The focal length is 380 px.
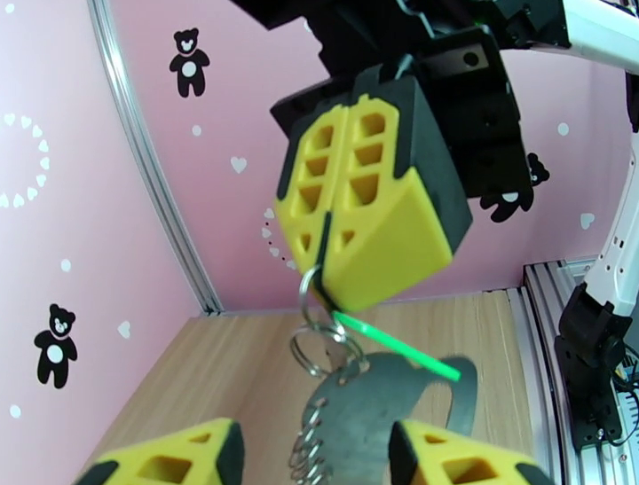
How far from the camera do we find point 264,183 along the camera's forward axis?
2.382 feet

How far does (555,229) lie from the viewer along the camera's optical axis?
0.598 meters

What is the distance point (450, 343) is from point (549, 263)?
0.931ft

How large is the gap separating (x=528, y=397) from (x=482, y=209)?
1.141 ft

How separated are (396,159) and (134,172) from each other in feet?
2.584

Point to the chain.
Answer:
[306,459]

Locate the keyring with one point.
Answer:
(368, 415)

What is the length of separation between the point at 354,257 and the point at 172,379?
2.234 feet

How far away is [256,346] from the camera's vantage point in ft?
2.227

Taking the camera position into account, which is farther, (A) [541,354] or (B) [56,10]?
(B) [56,10]

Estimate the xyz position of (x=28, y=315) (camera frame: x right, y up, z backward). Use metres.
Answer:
(-0.488, -0.117, -0.462)

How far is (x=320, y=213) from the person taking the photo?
10.8 cm

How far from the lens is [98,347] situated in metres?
0.589

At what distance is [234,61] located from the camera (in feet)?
2.036

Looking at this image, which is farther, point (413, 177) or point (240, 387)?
point (240, 387)

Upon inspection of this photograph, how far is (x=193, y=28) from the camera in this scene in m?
0.601

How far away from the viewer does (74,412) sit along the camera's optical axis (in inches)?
19.51

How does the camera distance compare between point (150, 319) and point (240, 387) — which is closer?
point (240, 387)

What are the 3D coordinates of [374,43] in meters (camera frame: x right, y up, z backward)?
(0.022, 0.080, -0.133)
